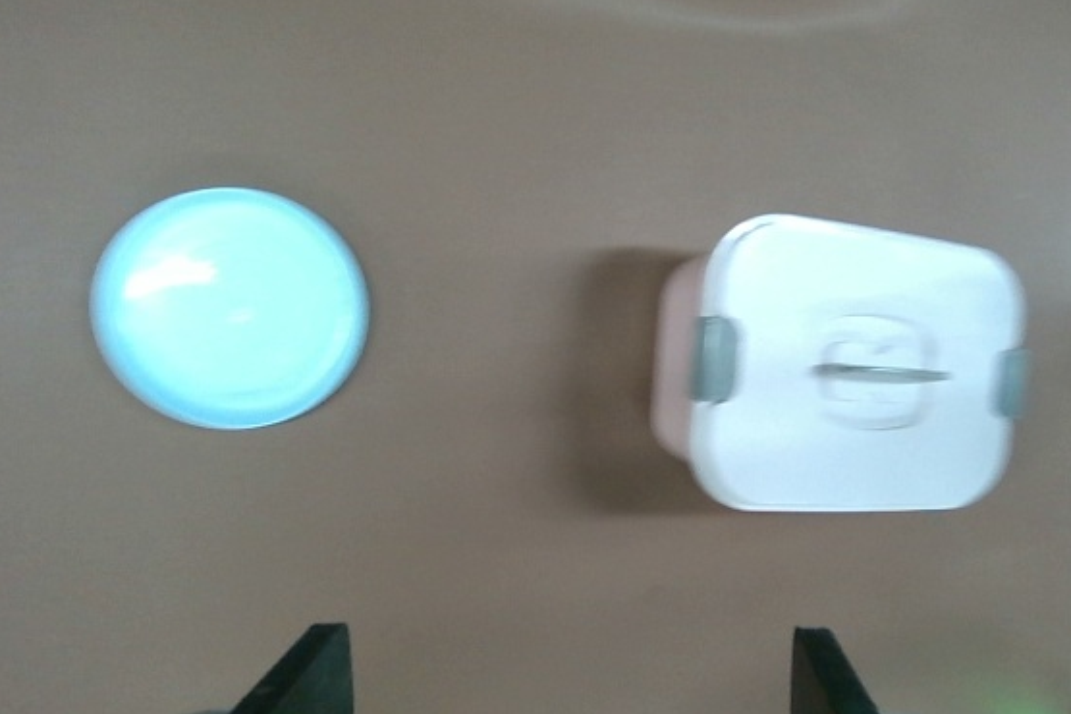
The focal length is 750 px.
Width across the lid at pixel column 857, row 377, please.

Best guess: 0.238 meters.

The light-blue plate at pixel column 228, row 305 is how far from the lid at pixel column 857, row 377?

About 0.512 meters apart.

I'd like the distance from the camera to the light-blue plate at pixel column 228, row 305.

It's roughly 0.585 meters from the lens.

